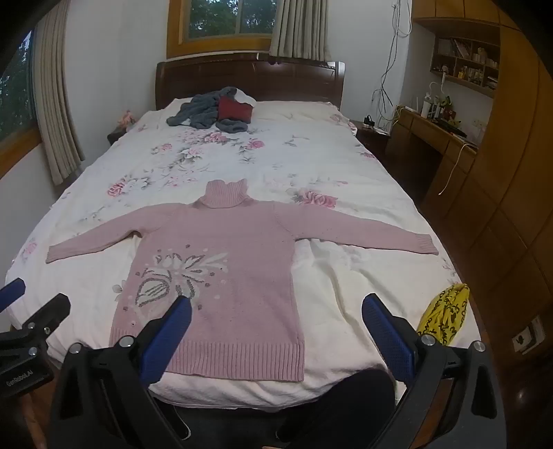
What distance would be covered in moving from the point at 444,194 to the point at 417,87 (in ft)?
4.306

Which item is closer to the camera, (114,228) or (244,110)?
(114,228)

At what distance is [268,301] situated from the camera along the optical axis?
1.428ft

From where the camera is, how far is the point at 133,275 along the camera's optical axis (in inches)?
17.14

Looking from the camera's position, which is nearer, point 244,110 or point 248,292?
point 248,292

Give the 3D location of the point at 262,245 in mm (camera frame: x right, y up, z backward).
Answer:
(-38, -28, -548)

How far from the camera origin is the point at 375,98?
1.723 meters

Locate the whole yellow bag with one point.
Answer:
(446, 314)

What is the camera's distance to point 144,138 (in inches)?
41.75

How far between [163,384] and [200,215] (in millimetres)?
490

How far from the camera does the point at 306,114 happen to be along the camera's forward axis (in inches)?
56.11

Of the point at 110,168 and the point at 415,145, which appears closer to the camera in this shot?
the point at 110,168

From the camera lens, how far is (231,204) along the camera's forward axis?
2.232 ft

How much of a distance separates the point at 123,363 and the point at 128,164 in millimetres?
1135

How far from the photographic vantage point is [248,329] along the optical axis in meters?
0.389

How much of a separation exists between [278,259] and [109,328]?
0.454m

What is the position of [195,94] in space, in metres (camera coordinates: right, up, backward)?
(-0.737, 1.270, -1.491)

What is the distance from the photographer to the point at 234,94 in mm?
1440
